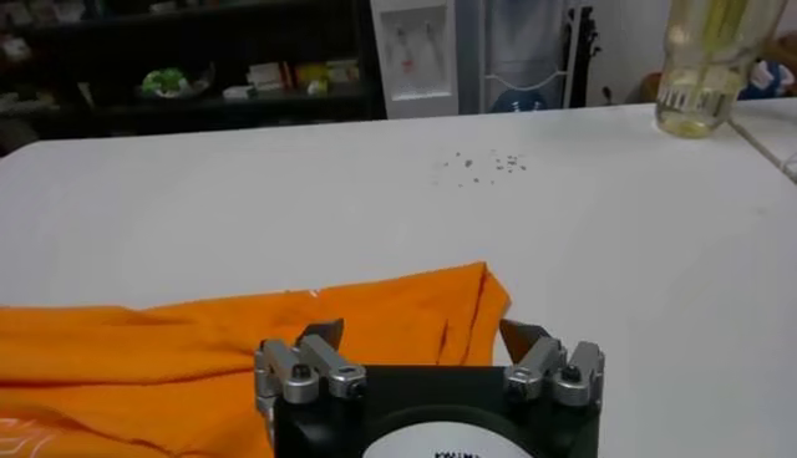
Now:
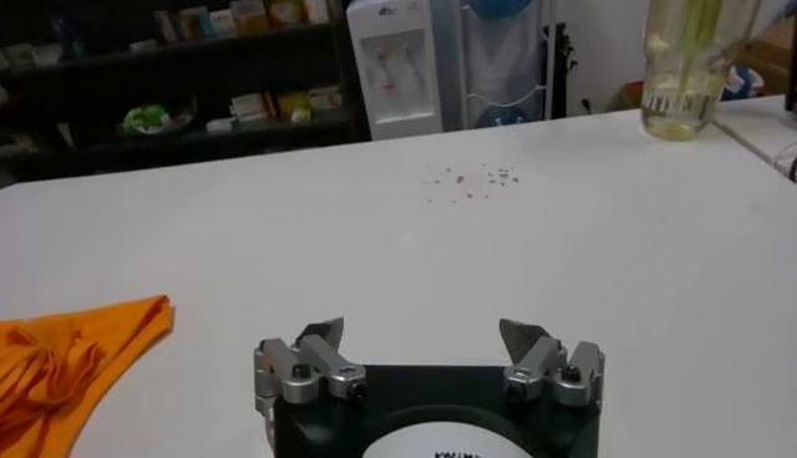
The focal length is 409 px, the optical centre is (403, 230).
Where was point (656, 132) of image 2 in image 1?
[669, 128]
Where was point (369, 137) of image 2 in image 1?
[384, 115]
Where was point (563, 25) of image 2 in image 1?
[590, 8]
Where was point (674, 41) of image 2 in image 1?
[695, 36]
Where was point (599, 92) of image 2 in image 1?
[621, 81]
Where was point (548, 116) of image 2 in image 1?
[566, 103]
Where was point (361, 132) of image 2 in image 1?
[377, 110]
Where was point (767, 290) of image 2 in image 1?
[757, 291]
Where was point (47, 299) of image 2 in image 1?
[71, 254]
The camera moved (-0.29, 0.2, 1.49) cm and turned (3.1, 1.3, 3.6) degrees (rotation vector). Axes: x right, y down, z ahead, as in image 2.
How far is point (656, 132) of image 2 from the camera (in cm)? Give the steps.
Match in image 1: (669, 128)
Lens distortion: small
Without the rotation = (669, 128) rotated by (-3.1, -1.3, -3.6) degrees = (647, 137)
Disparity in x = 647 - 656 = -9 px, too small to triangulate
Estimated depth ≈ 52.3 cm
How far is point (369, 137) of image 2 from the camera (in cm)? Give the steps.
Match in image 1: (384, 115)
Lens distortion: small
Without the rotation = (384, 115) rotated by (-3.1, -1.3, -3.6) degrees = (369, 140)
Disparity in y = 140 - 137 = 3 px, too small to triangulate
Estimated depth ≈ 189.1 cm
